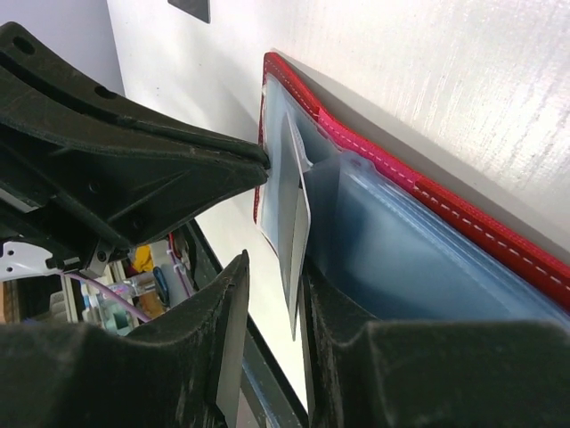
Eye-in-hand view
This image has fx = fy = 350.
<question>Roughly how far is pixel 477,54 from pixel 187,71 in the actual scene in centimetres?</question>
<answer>23.3</answer>
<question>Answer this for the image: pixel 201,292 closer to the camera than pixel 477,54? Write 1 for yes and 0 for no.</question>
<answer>0</answer>
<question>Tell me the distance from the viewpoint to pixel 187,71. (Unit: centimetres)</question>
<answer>26.5</answer>
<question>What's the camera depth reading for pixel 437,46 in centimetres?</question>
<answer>8.8</answer>
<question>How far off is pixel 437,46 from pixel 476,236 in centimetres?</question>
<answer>4.9</answer>
